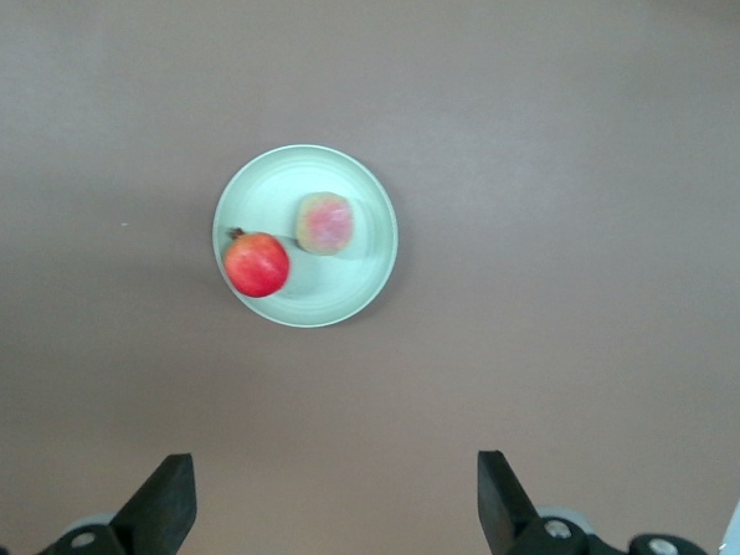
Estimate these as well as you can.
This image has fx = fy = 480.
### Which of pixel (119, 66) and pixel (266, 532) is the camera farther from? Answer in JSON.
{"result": "pixel (266, 532)"}

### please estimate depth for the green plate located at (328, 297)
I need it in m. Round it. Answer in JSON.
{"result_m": 0.63}

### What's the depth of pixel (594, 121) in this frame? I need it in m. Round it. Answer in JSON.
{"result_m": 0.59}

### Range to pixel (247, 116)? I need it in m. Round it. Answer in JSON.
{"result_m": 0.59}

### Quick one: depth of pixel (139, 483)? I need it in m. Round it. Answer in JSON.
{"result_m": 0.67}

